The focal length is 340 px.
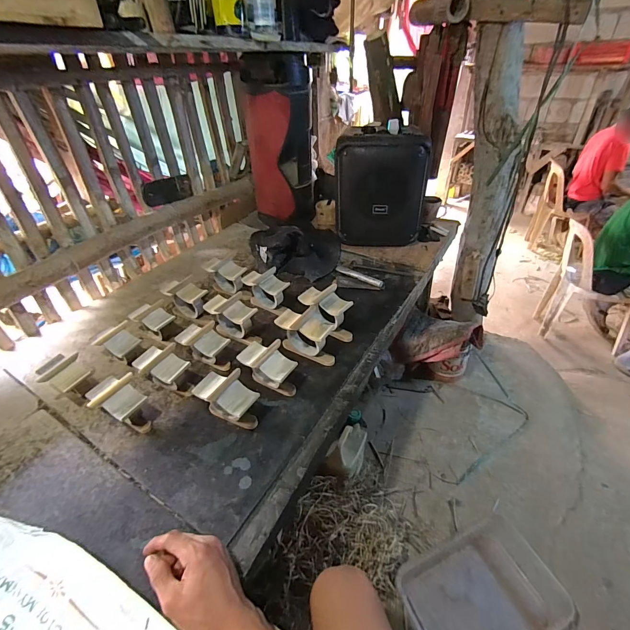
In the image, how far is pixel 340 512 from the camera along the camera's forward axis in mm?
854

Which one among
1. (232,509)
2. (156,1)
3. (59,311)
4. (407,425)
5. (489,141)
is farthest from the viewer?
(407,425)

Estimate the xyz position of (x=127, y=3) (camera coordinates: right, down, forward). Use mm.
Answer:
(-321, -539, 592)

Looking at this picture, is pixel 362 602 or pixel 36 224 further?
pixel 36 224

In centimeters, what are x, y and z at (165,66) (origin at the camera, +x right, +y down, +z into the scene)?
(-41.8, -70.2, 96.5)

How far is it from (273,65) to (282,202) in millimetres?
393

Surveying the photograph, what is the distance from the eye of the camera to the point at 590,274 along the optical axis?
1.75m

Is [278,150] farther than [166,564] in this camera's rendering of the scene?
Yes

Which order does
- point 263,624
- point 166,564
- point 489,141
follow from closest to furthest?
1. point 263,624
2. point 166,564
3. point 489,141

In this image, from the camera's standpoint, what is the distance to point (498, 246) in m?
1.25

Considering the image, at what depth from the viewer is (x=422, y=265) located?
1018 mm

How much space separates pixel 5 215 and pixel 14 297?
18.5cm

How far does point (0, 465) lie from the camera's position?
0.62 m

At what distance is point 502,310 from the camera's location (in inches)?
94.18

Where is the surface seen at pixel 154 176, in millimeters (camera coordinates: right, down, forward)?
(-485, -422, 1046)

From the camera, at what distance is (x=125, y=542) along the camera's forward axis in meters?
0.49

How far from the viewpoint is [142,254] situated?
1086 millimetres

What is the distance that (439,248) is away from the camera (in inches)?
42.60

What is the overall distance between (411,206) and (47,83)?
0.95 meters

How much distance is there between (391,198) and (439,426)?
849mm

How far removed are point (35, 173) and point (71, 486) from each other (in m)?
0.70

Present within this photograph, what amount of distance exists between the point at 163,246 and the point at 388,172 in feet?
2.47

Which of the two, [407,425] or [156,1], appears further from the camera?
[407,425]
